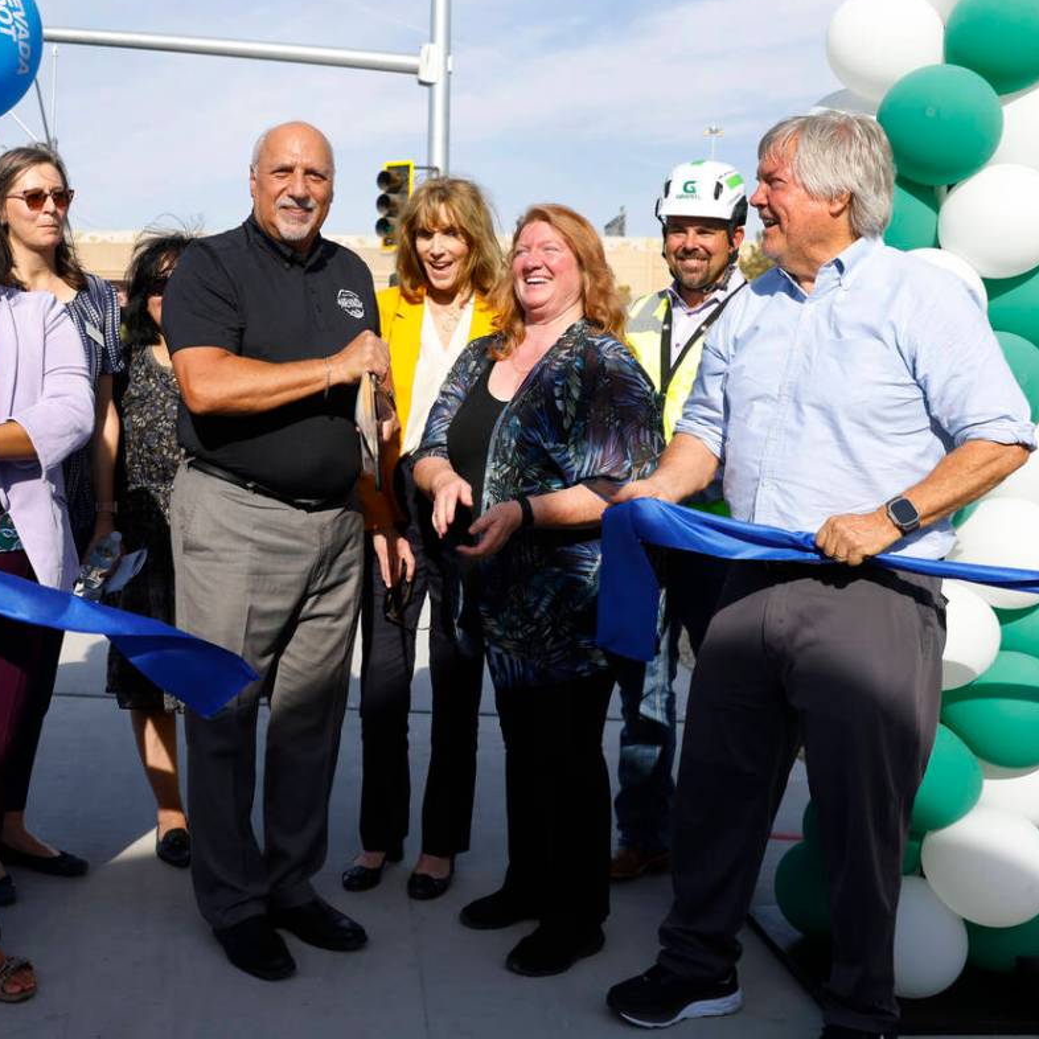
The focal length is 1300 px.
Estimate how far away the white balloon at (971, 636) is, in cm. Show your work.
Edges: (959, 582), (959, 688)
Real size ≈ 25.6 cm
Size in the image = 688 − 582 = 106 px
Depth = focal length × real size ÷ size in the image = 1300 × 25.6 ÷ 106 = 314.0 cm
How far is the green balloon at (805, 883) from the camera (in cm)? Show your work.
Edges: (797, 843), (811, 936)
Real size ≈ 24.9 cm
Size in the image = √((811 − 797)² + (936 − 843)²) = 94 px
Depth = focal length × real size ÷ size in the image = 1300 × 24.9 ÷ 94 = 344.4 cm
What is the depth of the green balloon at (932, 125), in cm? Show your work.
Edges: (876, 117), (1003, 117)
Real size ≈ 30.5 cm
Size in the image = 1003 − 876 = 127 px
Depth = focal length × real size ÷ size in the image = 1300 × 30.5 ÷ 127 = 312.2 cm
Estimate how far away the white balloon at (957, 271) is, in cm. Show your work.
Edges: (913, 249), (986, 307)
Real size ≈ 22.4 cm
Size in the image = √((986 − 913)² + (307 − 249)²) = 93 px
Depth = focal length × real size ÷ size in the image = 1300 × 22.4 ÷ 93 = 313.1 cm
